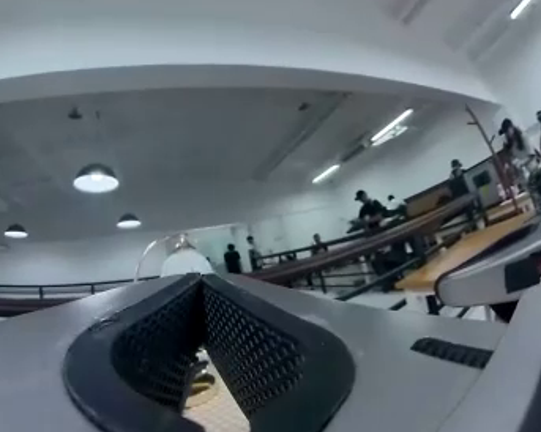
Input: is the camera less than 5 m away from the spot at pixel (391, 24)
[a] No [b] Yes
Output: b
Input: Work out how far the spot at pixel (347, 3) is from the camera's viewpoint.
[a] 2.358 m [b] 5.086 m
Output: a
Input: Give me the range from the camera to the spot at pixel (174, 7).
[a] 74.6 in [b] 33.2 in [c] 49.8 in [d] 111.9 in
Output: c
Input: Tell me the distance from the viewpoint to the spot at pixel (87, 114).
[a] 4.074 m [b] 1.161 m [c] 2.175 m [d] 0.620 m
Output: c
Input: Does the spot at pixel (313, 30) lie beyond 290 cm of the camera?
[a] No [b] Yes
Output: a
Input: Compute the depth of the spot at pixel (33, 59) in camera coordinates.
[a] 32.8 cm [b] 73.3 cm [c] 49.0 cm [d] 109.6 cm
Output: b
